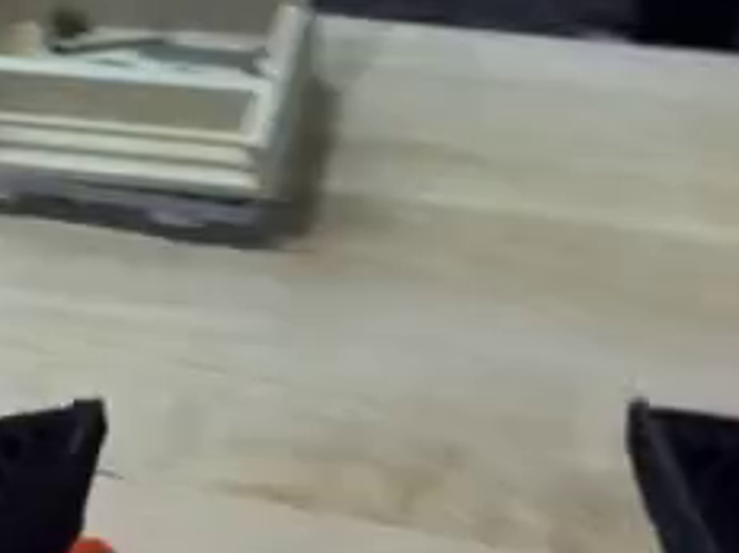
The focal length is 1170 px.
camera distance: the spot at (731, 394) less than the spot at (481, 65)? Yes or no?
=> yes
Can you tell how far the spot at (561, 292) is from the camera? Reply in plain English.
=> The camera is separated from the spot at (561, 292) by 22.9 in.
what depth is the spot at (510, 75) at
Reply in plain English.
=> Looking through the camera, the spot at (510, 75) is about 26.4 in away.
